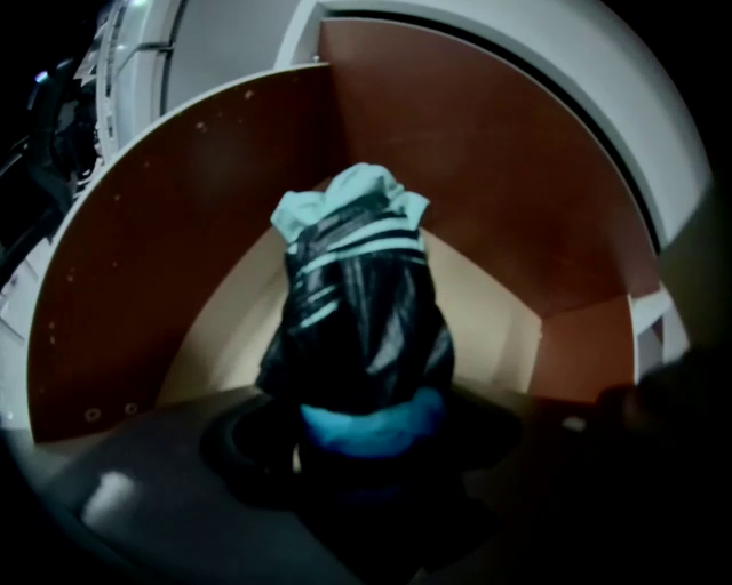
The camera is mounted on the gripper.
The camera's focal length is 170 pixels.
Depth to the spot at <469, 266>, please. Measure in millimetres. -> 138 mm.
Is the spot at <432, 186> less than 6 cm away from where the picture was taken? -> No.
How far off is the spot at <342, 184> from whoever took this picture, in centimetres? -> 9.5 cm.
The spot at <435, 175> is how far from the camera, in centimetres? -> 9.9 cm.
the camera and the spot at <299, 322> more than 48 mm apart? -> Yes.
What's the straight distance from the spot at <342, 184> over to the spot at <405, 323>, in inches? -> 3.6 in.
